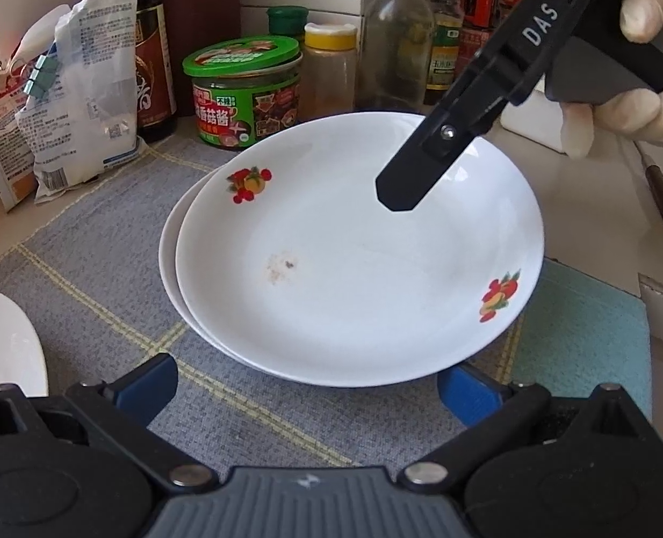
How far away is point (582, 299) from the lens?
0.22 m

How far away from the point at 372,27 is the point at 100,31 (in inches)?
9.28

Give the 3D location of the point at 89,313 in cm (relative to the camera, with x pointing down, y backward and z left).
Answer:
(2.5, -19.3, 13.4)

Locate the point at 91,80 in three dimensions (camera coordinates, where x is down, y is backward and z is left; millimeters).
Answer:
(-148, -247, 186)

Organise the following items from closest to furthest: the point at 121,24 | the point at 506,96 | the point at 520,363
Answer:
the point at 506,96 → the point at 520,363 → the point at 121,24

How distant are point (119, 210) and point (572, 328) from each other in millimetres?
312

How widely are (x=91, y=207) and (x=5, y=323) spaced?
0.439ft

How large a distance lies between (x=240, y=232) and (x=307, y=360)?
0.270 ft

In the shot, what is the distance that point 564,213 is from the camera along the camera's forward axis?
296 millimetres

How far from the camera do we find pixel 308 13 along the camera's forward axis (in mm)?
330

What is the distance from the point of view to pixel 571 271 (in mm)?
243

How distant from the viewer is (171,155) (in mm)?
313

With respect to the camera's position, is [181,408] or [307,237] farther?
[307,237]

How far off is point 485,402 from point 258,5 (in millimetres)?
441

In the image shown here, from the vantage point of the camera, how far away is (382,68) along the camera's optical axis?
34.2 cm

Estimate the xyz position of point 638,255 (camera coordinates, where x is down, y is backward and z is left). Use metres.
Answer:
(-0.009, -0.265, -0.260)

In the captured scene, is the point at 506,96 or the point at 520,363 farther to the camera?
the point at 520,363

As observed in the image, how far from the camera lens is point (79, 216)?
25.2 centimetres

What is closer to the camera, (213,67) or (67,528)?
(67,528)

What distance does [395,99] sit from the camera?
0.36 m

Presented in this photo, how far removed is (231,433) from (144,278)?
109mm

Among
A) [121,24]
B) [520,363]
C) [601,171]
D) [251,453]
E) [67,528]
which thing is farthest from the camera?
[601,171]

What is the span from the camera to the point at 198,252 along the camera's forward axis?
0.590ft
